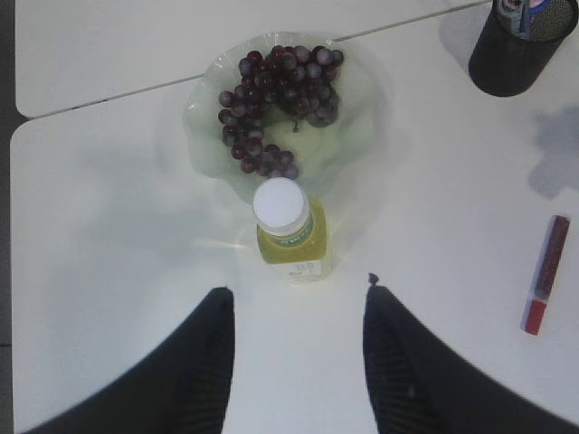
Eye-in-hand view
Q: Suppose a laser rangefinder on the camera measures both. Which reflection returns sooner, the bottle at (x=292, y=231) or the dark grape at (x=226, y=97)?
A: the bottle
Q: If a scanner read this picture from top to bottom, which of the bottle at (x=292, y=231) or the dark grape at (x=226, y=97) would get scanned first?
A: the dark grape
Q: Sweeping your gaze down the frame from its upper edge, which would you notice first, the dark grape at (x=226, y=97) or the bottle at (x=292, y=231)?
A: the dark grape
